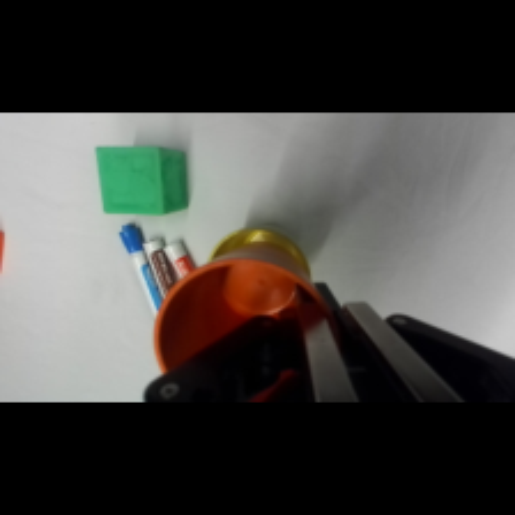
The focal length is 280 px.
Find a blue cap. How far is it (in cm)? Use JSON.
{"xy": [132, 237], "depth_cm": 28.5}
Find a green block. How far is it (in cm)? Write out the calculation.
Location: (132, 180)
Opposite edges: (142, 148), (142, 212)
Size in pixels = 212 - 148 = 64 px
Physical size ≈ 5.2 cm
Depth = focal length · physical size / size in pixels = 280 · 5.2 / 64 = 22.8 cm
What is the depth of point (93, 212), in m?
0.300
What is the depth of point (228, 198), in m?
0.275
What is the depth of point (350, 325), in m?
0.108
